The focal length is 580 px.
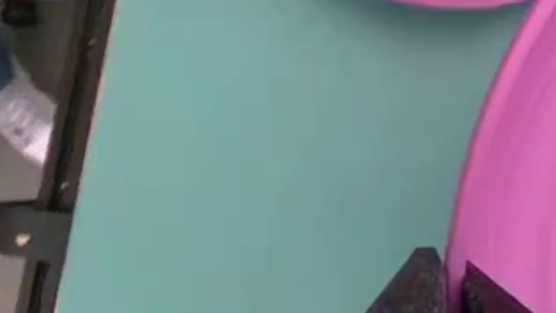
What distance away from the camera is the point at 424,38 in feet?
0.91

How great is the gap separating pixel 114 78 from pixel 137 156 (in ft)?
0.14

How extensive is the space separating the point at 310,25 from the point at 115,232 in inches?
5.70

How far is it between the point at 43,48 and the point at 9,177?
9.62 inches

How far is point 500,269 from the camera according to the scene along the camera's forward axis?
115 millimetres

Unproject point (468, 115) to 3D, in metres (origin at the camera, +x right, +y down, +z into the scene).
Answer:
(0.093, -0.020, 0.270)

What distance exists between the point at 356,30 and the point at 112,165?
142 millimetres

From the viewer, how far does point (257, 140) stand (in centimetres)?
29.5

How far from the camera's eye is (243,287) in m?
0.29

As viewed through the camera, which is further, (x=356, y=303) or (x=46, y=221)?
(x=46, y=221)

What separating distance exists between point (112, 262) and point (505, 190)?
0.24 metres

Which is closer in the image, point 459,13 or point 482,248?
point 482,248

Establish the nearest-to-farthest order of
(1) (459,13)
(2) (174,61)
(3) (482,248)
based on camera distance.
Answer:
(3) (482,248), (1) (459,13), (2) (174,61)

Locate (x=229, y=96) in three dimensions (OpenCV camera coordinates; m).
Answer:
(-0.023, -0.030, 0.299)

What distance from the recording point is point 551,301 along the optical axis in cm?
11.9

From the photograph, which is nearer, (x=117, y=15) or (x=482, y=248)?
(x=482, y=248)

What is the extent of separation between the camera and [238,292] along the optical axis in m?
0.29

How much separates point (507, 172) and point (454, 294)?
3.9 cm

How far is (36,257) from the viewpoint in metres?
0.33

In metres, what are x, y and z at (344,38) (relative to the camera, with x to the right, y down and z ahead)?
(0.034, -0.059, 0.286)

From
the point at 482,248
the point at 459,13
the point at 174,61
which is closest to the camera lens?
the point at 482,248

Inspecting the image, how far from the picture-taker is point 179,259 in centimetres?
30.3

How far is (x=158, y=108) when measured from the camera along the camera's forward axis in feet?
1.01
